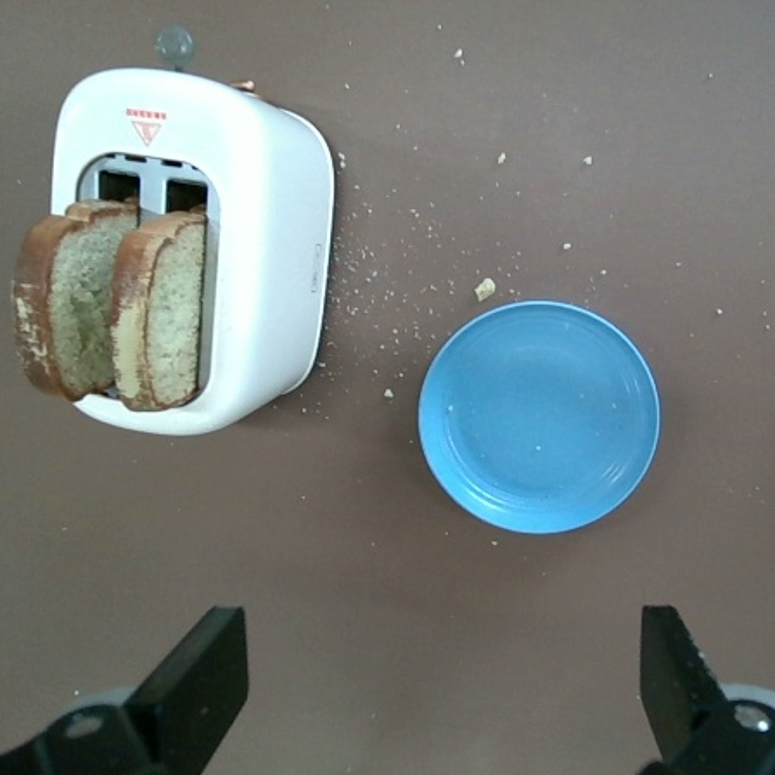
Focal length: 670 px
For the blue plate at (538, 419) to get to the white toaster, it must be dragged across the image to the left.
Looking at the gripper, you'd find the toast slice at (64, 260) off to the left in this shot.
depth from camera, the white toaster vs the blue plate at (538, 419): closer
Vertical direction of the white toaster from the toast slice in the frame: up
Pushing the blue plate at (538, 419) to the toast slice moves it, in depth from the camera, closer
